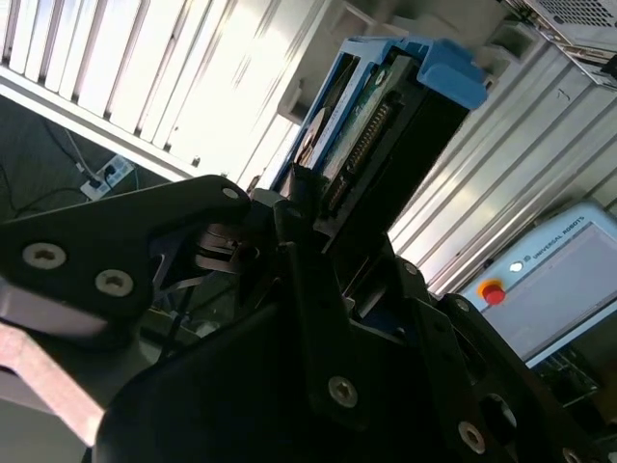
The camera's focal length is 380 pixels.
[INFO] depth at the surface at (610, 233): 510mm
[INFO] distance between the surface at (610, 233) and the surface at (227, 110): 533mm
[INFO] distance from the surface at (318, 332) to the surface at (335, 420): 18mm
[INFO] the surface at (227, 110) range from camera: 471mm
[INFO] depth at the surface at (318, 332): 75mm
